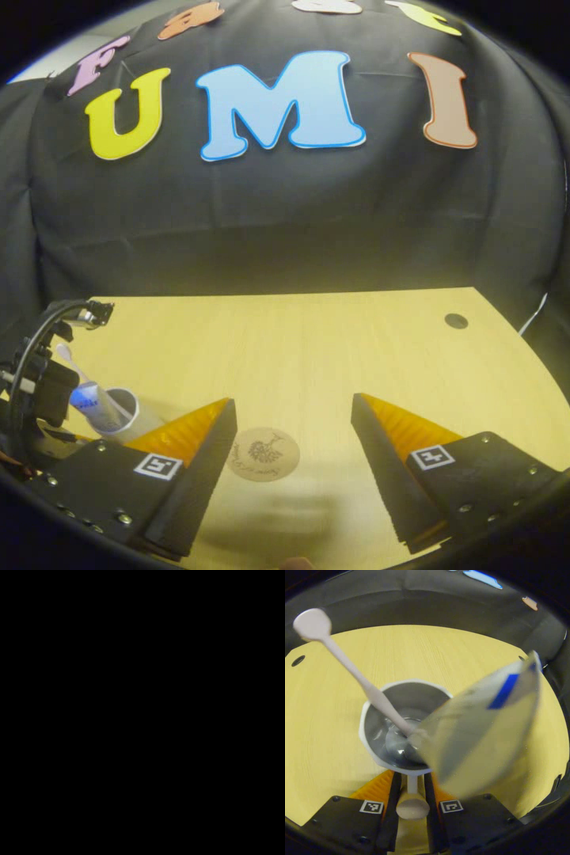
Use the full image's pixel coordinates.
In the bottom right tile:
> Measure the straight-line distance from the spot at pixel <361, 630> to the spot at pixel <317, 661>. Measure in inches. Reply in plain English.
Straight-line distance, the spot at pixel <361, 630> to the spot at pixel <317, 661>: 8 inches.
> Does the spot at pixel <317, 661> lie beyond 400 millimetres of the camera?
No.
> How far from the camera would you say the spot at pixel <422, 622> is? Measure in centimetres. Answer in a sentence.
The spot at pixel <422, 622> is at a depth of 38 centimetres.
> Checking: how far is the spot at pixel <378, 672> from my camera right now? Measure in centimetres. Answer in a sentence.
The spot at pixel <378, 672> sits 23 centimetres from the camera.
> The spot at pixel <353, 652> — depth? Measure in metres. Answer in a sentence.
The camera sees the spot at pixel <353, 652> at a depth of 0.24 metres.
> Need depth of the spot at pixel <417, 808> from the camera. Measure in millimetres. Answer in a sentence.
Seen from the camera, the spot at pixel <417, 808> lies at a depth of 62 millimetres.
